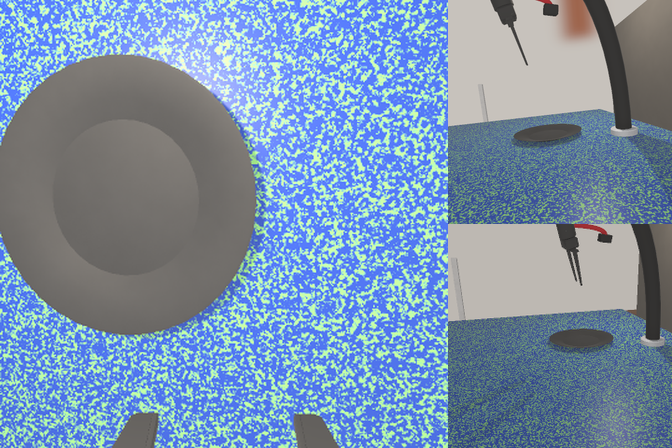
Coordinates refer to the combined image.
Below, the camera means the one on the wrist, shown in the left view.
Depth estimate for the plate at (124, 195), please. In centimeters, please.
Around 39.5 cm.
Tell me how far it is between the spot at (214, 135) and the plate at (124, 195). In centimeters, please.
Straight line: 10.6 cm.
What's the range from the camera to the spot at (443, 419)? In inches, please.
That's 14.4 in.
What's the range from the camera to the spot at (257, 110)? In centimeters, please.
Somewhere near 36.6 cm.
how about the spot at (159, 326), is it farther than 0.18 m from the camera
yes
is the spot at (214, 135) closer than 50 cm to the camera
yes
